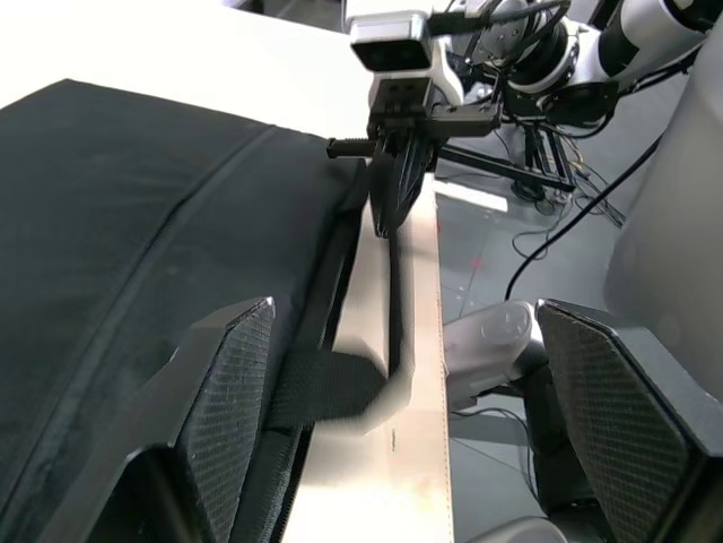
Check which of the point at (208, 352) and the point at (430, 209) is farther from the camera.
1: the point at (430, 209)
2: the point at (208, 352)
1
What's the distance between the point at (113, 313) and the point at (430, 209)?
1: 6.3 in
2: 10.3 in
3: 3.9 in
2
How much distance separates the camera from the point at (176, 177)?
1: 7.5 in
2: 12.1 in
3: 19.6 in
4: 31.7 in
2
